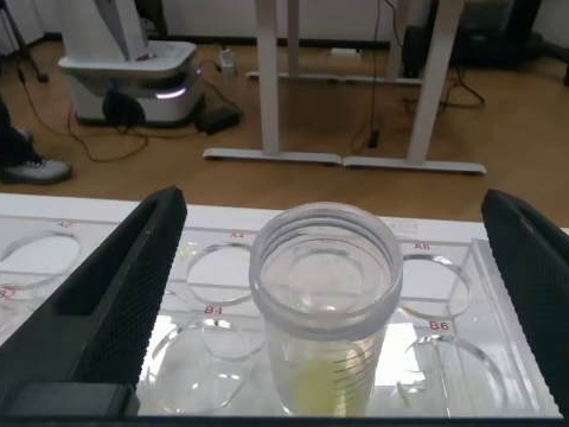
Question: Give me the range from the camera to the surface at (110, 87). Measure in meters. Reply in plain English.
Answer: Judging by eye, the surface at (110, 87) is 1.8 meters from the camera.

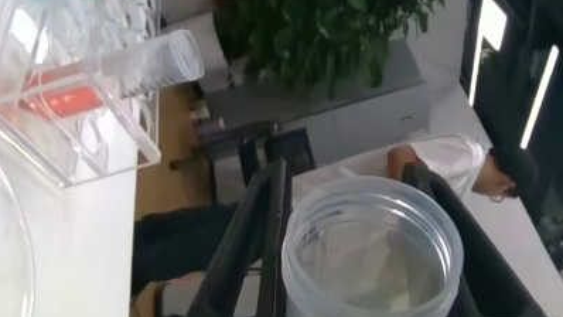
Question: Give me the range from the camera to the surface at (160, 205). Measure in meters. Reply in plain English.
Answer: Judging by eye, the surface at (160, 205) is 2.4 meters from the camera.

